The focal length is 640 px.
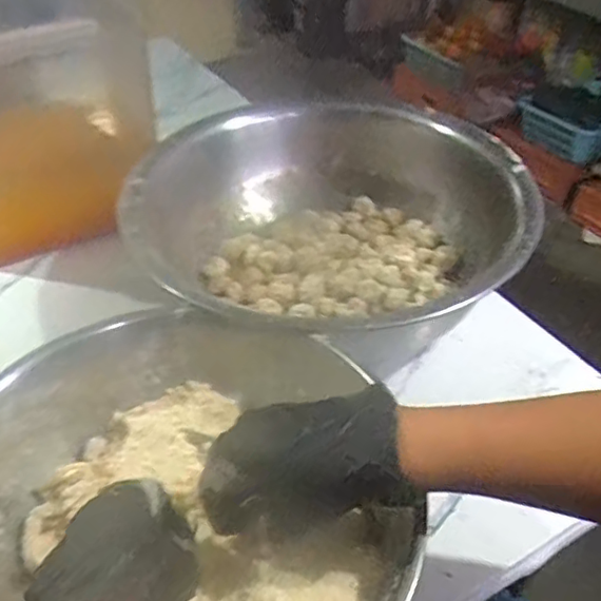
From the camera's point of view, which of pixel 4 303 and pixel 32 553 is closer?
pixel 32 553

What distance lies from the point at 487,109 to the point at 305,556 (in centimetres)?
181.4

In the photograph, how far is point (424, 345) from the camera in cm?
60.3

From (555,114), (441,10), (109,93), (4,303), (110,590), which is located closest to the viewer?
(110,590)

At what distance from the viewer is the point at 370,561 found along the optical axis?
1.317 ft

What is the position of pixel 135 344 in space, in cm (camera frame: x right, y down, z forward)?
(-13.4, 3.6, 51.8)

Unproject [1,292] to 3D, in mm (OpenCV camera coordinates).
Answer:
(-338, -9, 720)

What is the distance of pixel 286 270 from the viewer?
27.43 inches

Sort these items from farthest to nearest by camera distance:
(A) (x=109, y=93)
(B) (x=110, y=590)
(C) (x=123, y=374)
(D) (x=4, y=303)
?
(A) (x=109, y=93) → (D) (x=4, y=303) → (C) (x=123, y=374) → (B) (x=110, y=590)

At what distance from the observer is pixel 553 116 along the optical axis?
1.67 m

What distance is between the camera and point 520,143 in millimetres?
1878

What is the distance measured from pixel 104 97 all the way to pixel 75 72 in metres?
0.06

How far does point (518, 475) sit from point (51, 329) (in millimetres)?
527

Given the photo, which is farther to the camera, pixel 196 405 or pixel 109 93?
pixel 109 93

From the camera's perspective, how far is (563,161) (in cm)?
192.7

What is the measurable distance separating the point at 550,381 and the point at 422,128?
1.054ft

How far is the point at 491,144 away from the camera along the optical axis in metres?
0.65

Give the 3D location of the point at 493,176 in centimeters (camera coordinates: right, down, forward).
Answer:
(20.0, -12.8, 65.8)

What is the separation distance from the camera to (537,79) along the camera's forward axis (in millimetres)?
1576

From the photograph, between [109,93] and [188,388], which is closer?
[188,388]

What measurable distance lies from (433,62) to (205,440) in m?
1.78

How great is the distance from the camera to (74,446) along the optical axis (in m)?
0.51

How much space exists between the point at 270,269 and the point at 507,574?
0.38m
